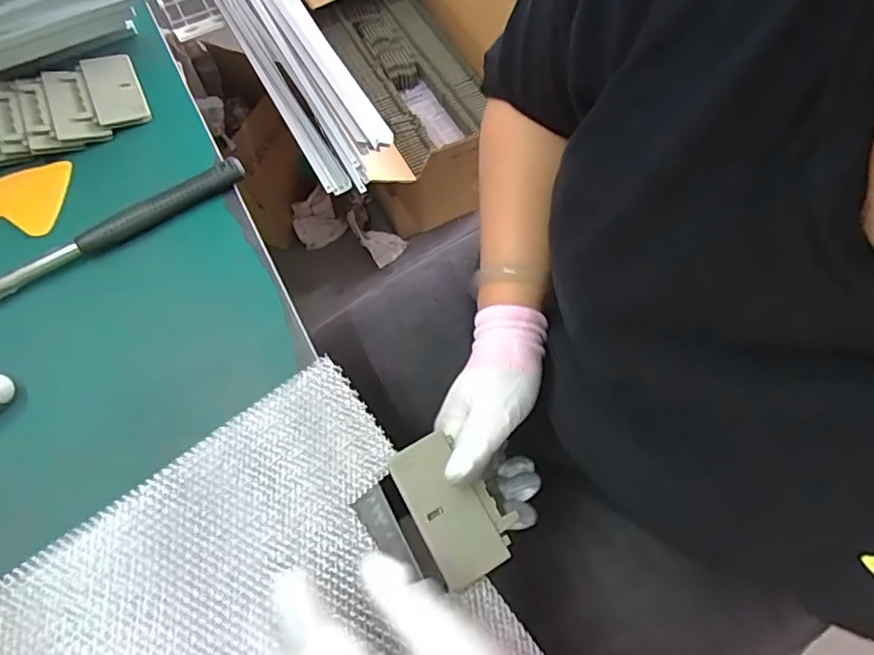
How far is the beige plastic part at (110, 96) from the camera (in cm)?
50.6
